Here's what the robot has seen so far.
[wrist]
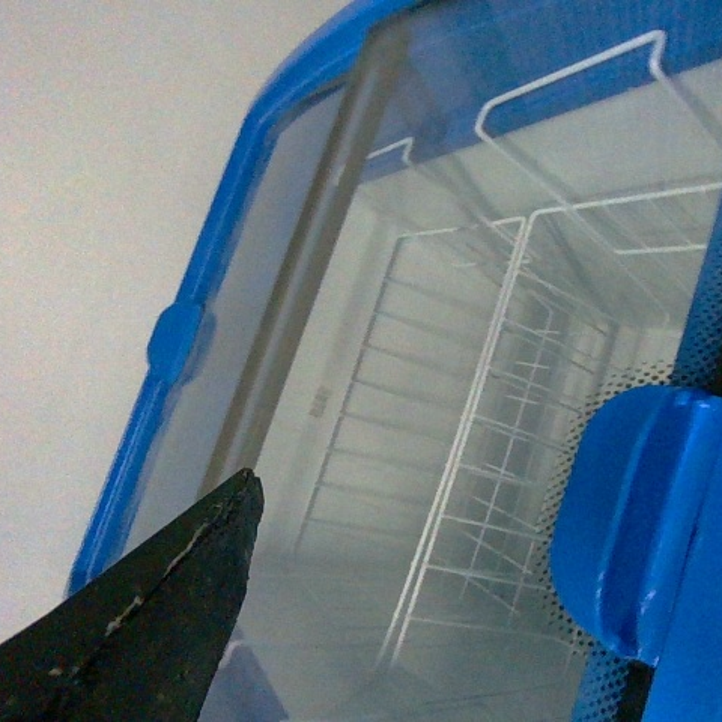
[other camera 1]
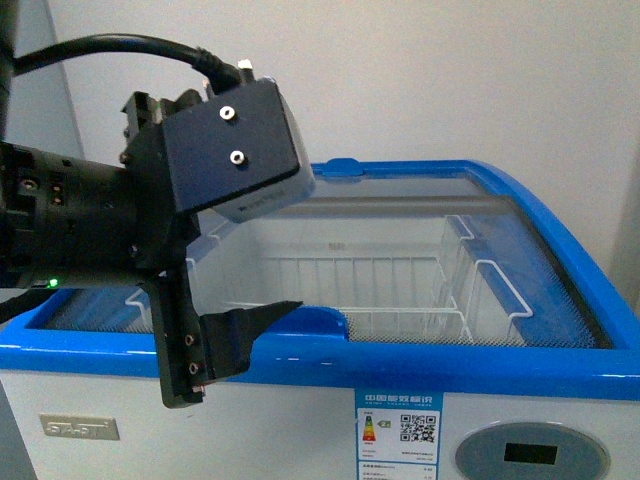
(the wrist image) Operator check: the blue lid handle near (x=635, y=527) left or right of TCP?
right
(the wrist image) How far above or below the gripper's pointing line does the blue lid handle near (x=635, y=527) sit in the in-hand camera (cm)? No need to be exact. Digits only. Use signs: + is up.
-5
